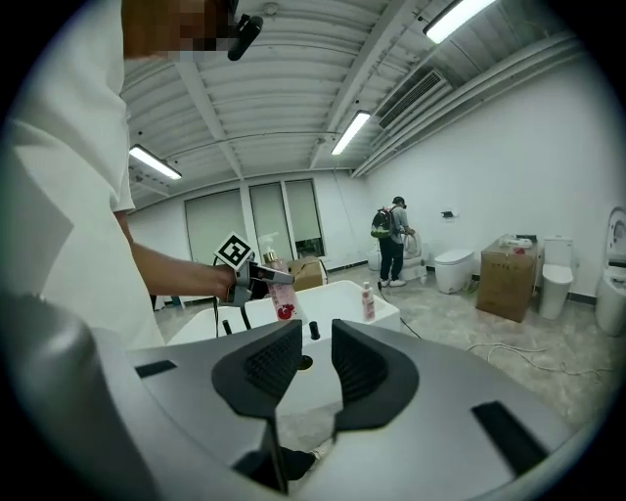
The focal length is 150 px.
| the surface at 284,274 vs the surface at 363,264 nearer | surface at 284,274 |
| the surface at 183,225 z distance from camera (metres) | 3.00 |
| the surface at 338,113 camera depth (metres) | 1.62 |
